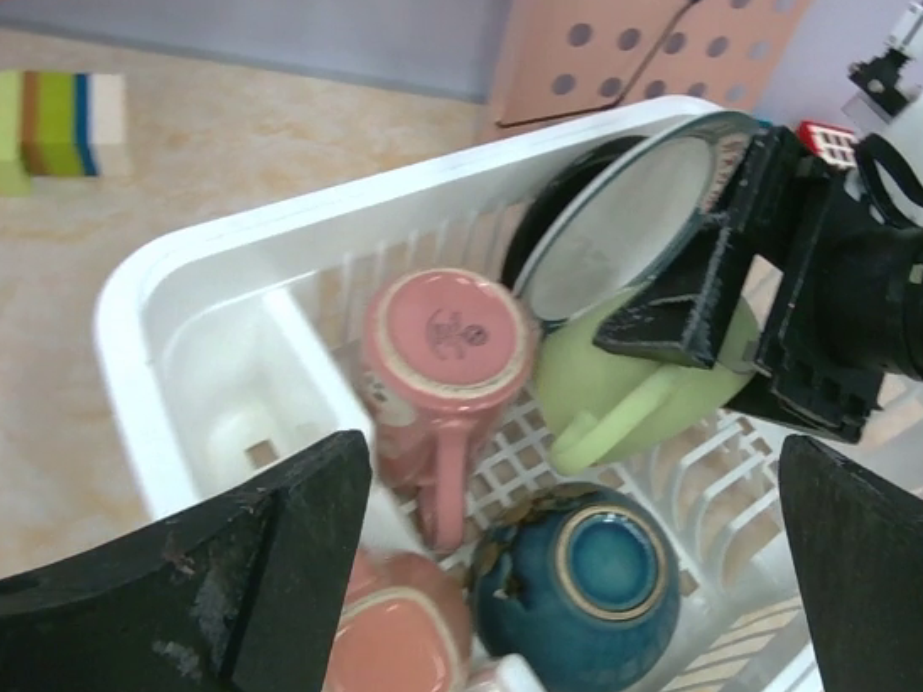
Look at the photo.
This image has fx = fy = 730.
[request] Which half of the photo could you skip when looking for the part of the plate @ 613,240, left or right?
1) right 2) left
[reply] 2)
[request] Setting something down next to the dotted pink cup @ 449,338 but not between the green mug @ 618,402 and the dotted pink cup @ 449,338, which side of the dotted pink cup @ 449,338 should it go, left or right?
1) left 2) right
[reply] 1)
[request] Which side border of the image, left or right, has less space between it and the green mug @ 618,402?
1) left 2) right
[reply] 2)
